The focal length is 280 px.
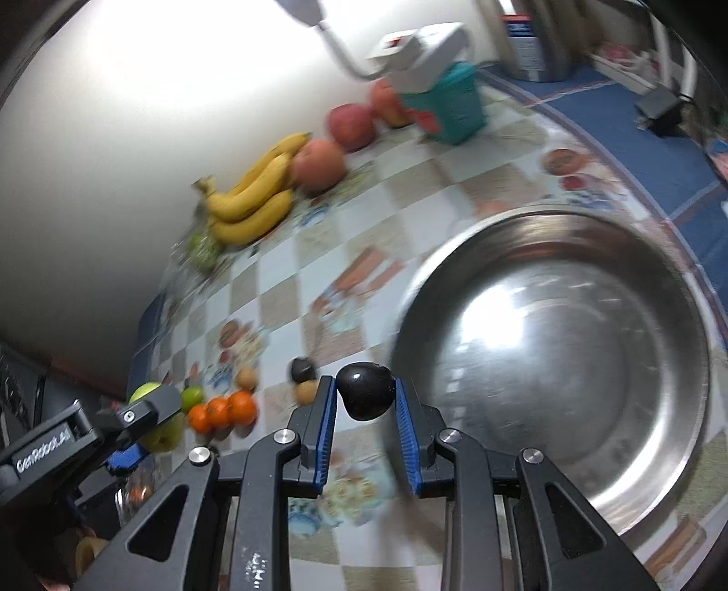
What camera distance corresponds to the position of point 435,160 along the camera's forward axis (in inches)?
10.77

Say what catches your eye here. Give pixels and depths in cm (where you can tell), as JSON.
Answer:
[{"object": "empty steel bowl", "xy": [674, 282]}, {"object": "dark round fruit", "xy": [365, 396], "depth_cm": 11.6}]

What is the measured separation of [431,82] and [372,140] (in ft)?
0.551

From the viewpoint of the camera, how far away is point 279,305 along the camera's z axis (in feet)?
1.030

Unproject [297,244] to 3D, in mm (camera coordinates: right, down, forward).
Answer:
(-81, -85, 336)

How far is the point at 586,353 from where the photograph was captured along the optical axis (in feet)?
0.463

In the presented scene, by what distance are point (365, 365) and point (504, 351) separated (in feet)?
0.363

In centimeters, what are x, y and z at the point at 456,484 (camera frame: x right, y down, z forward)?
(2.4, 4.5, 6.0)

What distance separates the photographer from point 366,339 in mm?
237

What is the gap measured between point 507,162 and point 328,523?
0.376 metres

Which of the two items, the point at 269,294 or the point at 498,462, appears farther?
the point at 269,294

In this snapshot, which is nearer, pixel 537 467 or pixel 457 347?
pixel 537 467

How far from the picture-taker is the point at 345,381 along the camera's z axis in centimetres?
11.9

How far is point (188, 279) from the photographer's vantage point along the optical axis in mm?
496

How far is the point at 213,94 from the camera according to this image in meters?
0.308

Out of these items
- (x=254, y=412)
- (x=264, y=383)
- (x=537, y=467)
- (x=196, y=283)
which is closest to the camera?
(x=537, y=467)

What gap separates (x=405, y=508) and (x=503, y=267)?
19.3cm

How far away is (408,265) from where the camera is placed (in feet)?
0.789
